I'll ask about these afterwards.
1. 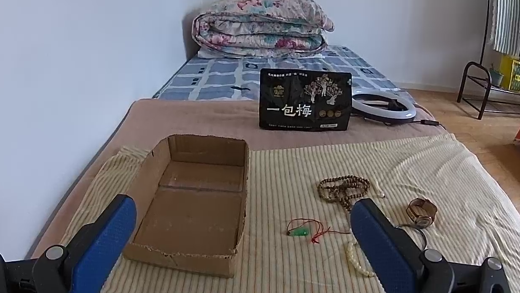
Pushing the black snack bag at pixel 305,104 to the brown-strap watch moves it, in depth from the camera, closer
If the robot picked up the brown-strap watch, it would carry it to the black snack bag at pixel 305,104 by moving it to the left in the frame.
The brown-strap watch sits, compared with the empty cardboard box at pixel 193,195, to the right in the photo.
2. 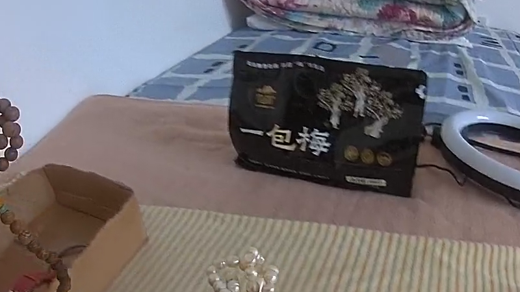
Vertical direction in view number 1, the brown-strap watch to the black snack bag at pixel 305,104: up.
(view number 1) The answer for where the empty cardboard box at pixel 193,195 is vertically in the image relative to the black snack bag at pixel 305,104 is down.
